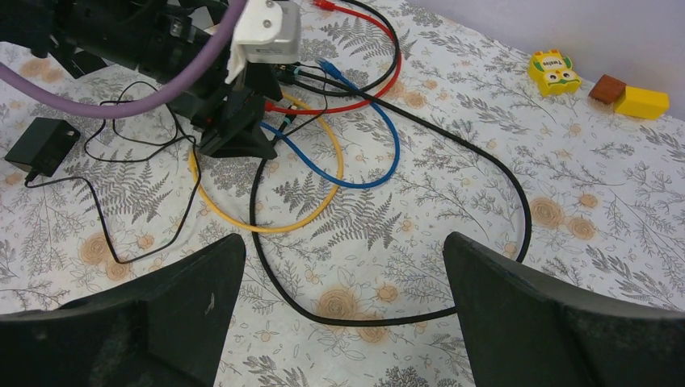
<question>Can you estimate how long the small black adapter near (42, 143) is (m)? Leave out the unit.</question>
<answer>0.078</answer>
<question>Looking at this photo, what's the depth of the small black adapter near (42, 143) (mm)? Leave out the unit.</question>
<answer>439</answer>
